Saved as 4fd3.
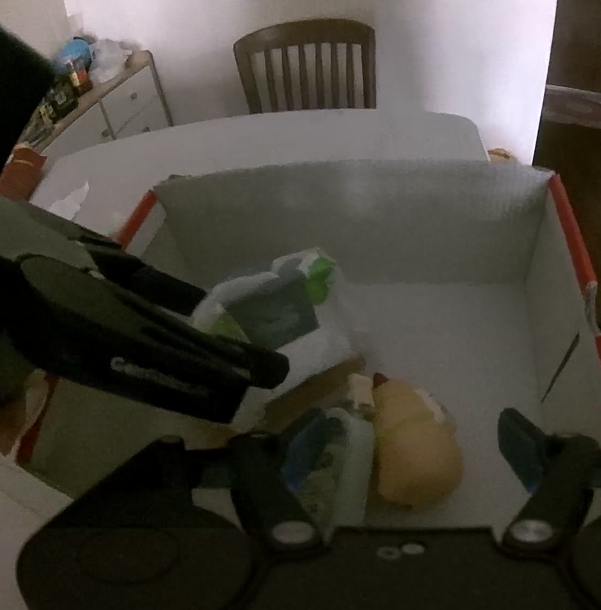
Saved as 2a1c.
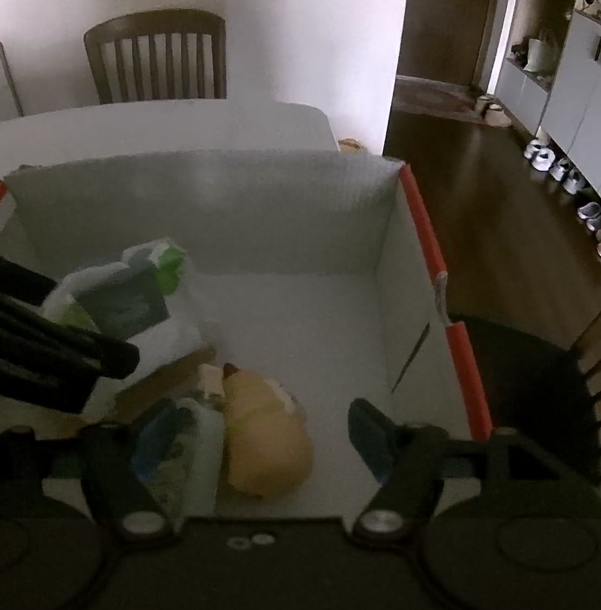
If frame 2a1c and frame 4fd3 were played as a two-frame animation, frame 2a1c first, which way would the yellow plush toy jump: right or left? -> right
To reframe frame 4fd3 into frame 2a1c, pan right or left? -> right
